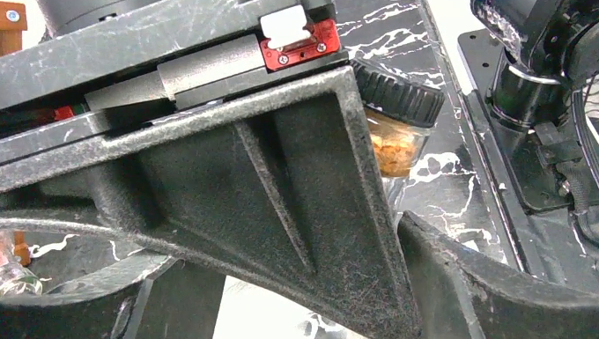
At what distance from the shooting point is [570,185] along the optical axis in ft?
0.881

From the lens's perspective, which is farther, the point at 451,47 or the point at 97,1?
the point at 451,47

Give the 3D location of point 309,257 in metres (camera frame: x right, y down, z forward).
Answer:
(0.003, 0.023, 0.097)

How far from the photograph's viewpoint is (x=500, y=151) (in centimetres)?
30.6

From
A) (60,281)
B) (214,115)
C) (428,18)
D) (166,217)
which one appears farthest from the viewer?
(428,18)

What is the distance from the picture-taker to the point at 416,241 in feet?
0.424

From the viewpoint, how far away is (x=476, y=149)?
313mm

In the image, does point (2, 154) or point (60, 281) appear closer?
point (2, 154)

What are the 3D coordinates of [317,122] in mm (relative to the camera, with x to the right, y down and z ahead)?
(4, -10, 84)

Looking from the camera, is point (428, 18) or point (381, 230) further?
point (428, 18)

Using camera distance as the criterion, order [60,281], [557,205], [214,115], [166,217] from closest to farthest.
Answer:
[214,115] → [166,217] → [557,205] → [60,281]

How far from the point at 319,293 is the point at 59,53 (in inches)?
3.24

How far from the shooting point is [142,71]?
8.4 cm

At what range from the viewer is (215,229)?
3.85 inches

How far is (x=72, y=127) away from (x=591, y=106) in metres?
0.373

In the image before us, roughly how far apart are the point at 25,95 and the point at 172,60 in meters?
0.034

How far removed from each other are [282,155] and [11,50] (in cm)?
30.9

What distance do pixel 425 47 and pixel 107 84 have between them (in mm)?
365

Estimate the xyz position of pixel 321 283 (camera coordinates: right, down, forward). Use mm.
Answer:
(6, 30, 100)

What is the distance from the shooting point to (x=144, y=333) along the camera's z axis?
3.29 inches

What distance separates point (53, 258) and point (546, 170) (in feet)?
1.423

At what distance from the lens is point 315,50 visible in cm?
7.9

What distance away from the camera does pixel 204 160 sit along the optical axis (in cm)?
9.0
